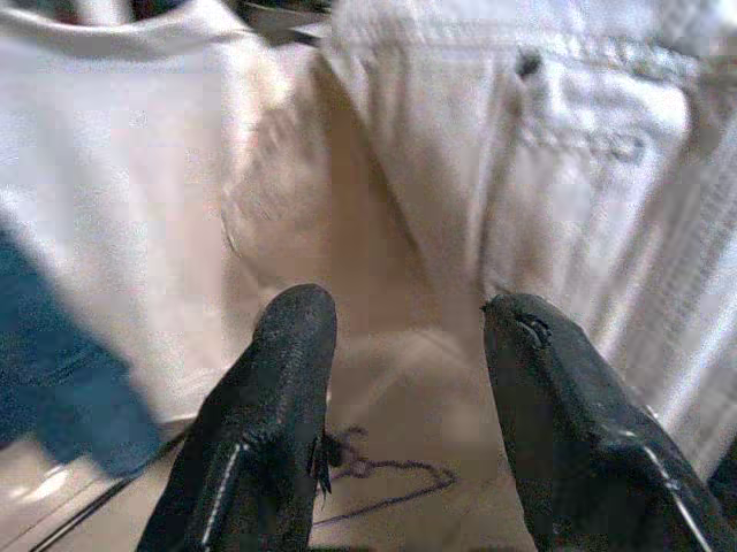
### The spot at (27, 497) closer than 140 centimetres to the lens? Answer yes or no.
yes

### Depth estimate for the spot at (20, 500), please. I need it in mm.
842 millimetres

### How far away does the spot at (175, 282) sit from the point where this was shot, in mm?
549 millimetres

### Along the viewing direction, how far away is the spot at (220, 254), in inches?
21.6 inches

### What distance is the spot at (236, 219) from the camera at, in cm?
52.6 centimetres

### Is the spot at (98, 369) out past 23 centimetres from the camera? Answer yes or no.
yes

